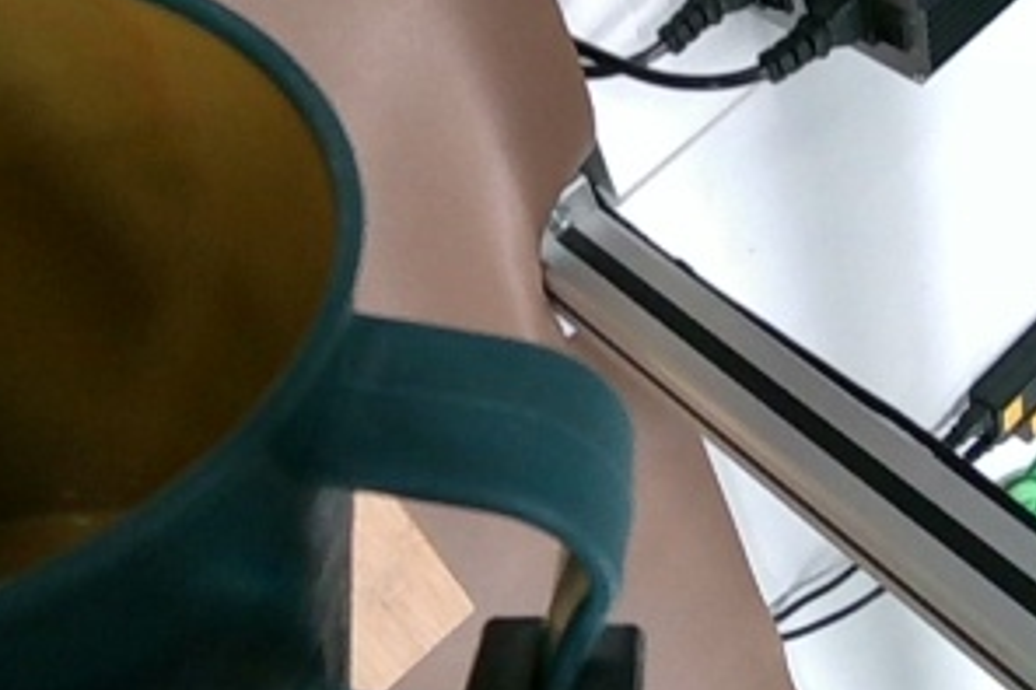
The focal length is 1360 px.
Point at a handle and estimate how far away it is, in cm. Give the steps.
Position in the image: (474, 422)
Edges: (350, 322), (618, 583)
Span in the image = sqrt((618 - 350)^2 + (583 - 322)^2) = 374 px
True span ≈ 3.4 cm
Distance = focal length * true span / span in the image = 1360 * 3.4 / 374 = 12.4 cm
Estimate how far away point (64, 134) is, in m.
0.155
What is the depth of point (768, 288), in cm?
77.6
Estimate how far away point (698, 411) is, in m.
0.540
